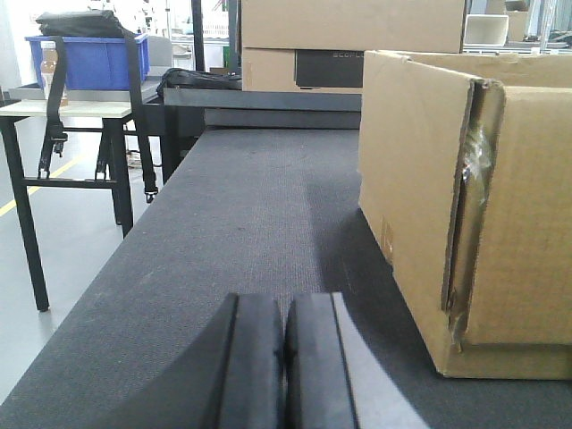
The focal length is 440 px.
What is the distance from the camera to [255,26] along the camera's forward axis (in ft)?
3.148

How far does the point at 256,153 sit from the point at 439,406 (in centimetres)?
60.9

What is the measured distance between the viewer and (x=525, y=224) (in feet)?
0.826

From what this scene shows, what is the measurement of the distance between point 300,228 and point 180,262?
15.1 centimetres

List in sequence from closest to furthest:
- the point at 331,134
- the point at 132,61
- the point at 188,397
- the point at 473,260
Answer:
1. the point at 188,397
2. the point at 473,260
3. the point at 331,134
4. the point at 132,61

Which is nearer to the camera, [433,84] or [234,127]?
[433,84]

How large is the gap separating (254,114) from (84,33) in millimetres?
846

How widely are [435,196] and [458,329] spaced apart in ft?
0.280

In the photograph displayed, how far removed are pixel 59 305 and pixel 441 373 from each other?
5.905 feet

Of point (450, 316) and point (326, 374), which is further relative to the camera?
point (450, 316)

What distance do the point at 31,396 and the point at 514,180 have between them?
32.7 centimetres

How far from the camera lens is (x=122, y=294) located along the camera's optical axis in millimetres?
402

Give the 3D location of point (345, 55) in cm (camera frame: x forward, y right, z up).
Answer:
(99.0, 15.5, 30.9)

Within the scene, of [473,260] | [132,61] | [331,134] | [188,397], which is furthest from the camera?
[132,61]

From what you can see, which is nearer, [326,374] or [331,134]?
[326,374]

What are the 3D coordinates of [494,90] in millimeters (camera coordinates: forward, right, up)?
(235, 115, 55)

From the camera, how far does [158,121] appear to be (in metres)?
1.504

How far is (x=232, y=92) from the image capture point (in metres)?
1.001

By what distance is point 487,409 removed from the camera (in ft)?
0.929

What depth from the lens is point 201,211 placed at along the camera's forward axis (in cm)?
57.8

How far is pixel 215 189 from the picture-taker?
0.657 meters

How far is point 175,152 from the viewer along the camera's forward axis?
5.065ft

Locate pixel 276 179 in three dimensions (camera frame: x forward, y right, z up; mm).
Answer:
(701, 1, 24)
